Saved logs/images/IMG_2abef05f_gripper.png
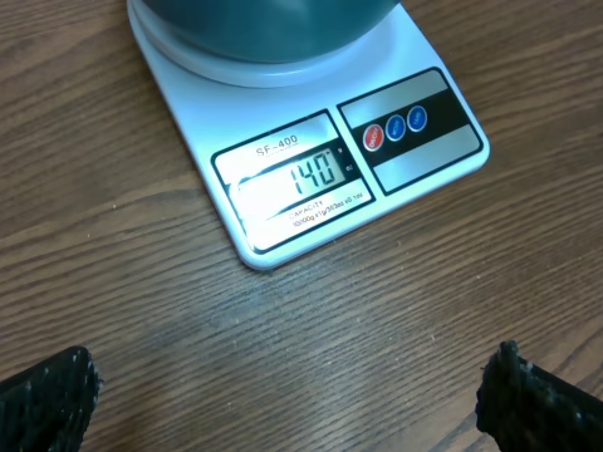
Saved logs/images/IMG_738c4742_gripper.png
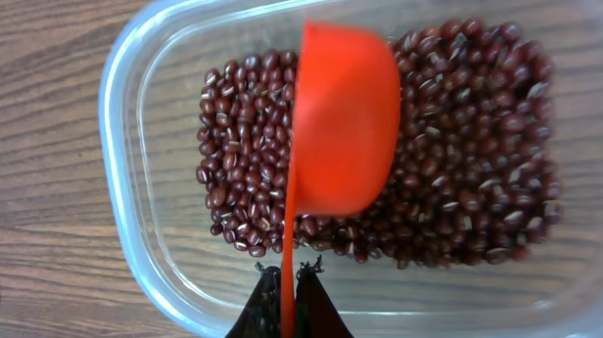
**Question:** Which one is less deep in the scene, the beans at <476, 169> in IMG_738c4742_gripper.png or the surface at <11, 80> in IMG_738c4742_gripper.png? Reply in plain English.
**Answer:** Between the beans at <476, 169> in IMG_738c4742_gripper.png and the surface at <11, 80> in IMG_738c4742_gripper.png, the one that comes first in depth is the beans at <476, 169> in IMG_738c4742_gripper.png.

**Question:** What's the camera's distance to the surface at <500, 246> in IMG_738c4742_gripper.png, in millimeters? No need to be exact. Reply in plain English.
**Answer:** The surface at <500, 246> in IMG_738c4742_gripper.png appears at a camera distance of 113 mm.

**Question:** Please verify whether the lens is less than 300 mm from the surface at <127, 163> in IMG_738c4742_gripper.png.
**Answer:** Yes.

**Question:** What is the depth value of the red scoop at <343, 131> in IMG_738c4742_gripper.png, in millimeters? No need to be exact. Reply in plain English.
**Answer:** The camera is separated from the red scoop at <343, 131> in IMG_738c4742_gripper.png by 100 mm.

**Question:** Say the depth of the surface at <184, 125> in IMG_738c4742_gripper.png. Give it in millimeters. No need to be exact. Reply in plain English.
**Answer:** The scene depth at the surface at <184, 125> in IMG_738c4742_gripper.png is 177 mm.

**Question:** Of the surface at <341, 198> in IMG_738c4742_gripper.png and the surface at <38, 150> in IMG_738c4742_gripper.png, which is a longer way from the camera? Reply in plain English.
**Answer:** Of the two, the surface at <341, 198> in IMG_738c4742_gripper.png and the surface at <38, 150> in IMG_738c4742_gripper.png, the farther is the surface at <38, 150> in IMG_738c4742_gripper.png.

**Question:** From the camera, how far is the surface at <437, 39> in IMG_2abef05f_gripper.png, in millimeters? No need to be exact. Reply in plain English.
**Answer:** Seen from the camera, the surface at <437, 39> in IMG_2abef05f_gripper.png lies at a depth of 269 mm.

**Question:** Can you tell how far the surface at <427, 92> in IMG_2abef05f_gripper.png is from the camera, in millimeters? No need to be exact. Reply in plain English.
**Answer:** Seen from the camera, the surface at <427, 92> in IMG_2abef05f_gripper.png lies at a depth of 229 mm.

